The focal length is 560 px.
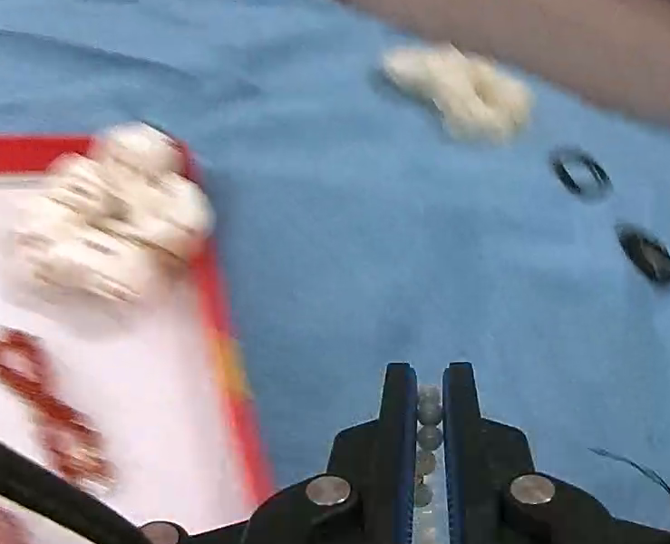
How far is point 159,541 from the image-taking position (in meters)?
0.073

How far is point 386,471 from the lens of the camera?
0.286 ft

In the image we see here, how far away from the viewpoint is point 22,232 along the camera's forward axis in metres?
0.204

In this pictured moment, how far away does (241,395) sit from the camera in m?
0.202

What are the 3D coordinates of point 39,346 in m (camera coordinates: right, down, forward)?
(-0.123, 0.032, 0.207)

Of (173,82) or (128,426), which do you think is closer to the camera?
(128,426)

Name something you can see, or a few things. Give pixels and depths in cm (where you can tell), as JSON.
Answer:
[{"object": "red bead string", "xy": [51, 413]}, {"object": "cream patterned scrunchie", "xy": [110, 218], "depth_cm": 22.4}, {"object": "blue blanket", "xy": [345, 209], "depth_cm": 31.9}, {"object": "pale bead bracelet", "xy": [429, 445]}, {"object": "red tray", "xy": [232, 354]}]

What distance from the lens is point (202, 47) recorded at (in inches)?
14.97

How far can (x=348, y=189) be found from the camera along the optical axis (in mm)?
331

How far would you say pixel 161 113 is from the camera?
1.071ft

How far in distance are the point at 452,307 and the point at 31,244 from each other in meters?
0.213

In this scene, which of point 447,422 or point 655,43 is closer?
point 447,422

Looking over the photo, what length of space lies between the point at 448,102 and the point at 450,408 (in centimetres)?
34.0

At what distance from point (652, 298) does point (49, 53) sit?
462 mm

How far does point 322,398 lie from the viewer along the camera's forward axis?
9.59 inches

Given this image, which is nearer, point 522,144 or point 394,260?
point 394,260

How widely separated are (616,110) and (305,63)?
0.422 m

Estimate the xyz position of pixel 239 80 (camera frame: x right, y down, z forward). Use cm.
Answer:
(-6.9, -13.1, 37.0)
